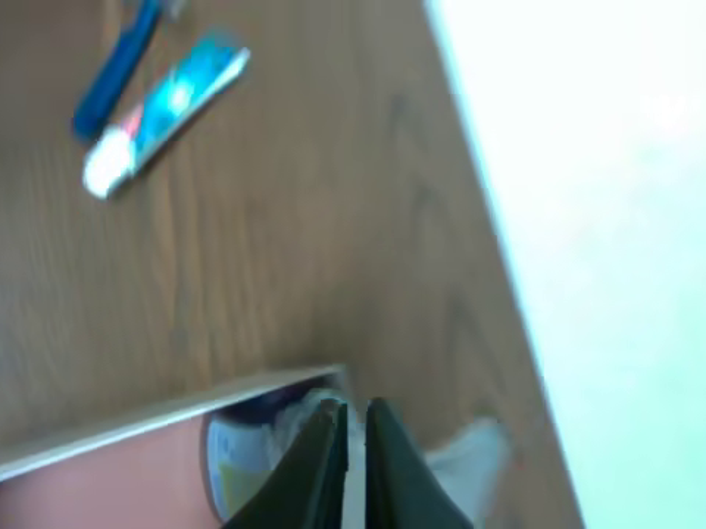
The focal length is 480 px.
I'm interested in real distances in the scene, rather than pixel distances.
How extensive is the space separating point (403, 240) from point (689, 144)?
231 millimetres

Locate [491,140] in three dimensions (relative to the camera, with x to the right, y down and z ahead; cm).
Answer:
(14.3, -12.8, 49.0)

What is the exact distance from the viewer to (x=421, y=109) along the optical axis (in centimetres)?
46.5

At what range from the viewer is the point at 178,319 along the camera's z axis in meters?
0.282

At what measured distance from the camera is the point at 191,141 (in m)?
0.312

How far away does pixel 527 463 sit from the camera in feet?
1.473

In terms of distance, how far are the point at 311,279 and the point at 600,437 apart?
1.067ft

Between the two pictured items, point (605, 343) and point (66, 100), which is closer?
point (66, 100)

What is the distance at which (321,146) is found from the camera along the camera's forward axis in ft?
1.242

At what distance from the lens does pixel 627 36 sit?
0.381 meters

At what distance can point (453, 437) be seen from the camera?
399 millimetres

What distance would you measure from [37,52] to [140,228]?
0.370 ft

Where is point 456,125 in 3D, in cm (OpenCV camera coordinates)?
(10.8, -14.5, 49.5)

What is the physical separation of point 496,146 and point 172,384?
380 mm

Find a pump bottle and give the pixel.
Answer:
(246, 456)

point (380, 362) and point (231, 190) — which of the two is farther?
point (380, 362)

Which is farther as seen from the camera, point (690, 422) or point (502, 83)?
point (502, 83)

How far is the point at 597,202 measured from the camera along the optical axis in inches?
16.56
